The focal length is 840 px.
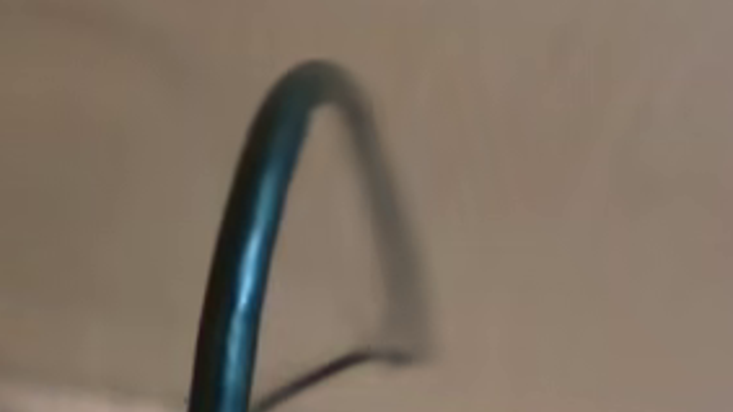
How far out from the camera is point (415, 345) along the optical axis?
0.350 metres

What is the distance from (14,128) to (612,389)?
0.274 meters

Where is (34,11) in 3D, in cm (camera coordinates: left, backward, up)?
(8.6, -20.6, 5.1)

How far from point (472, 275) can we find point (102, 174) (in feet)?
0.446

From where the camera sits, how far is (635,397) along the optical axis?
1.288 feet

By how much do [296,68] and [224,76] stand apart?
2.0cm

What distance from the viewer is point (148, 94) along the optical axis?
0.762 feet

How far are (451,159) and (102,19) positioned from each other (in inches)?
4.39

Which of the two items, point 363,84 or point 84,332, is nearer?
point 363,84

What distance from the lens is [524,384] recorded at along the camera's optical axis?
379 mm

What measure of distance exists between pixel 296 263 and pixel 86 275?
0.079 m

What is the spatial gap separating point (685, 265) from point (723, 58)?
0.098 m

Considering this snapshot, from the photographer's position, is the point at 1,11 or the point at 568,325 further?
the point at 568,325

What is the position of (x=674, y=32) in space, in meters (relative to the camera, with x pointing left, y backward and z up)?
(-0.076, -0.227, 0.044)

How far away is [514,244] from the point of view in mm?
299

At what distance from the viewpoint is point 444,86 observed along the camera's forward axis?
238 millimetres

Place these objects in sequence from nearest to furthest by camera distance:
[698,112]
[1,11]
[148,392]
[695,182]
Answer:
1. [1,11]
2. [698,112]
3. [695,182]
4. [148,392]

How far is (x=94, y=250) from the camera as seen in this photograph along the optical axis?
289mm

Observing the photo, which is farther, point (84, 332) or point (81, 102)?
point (84, 332)

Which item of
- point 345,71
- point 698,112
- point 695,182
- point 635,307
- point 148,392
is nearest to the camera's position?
point 345,71

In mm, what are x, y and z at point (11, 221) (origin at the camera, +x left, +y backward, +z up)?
(122, -274, -6)

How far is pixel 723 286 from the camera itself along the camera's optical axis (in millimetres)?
324

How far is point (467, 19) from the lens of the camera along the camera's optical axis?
219 mm
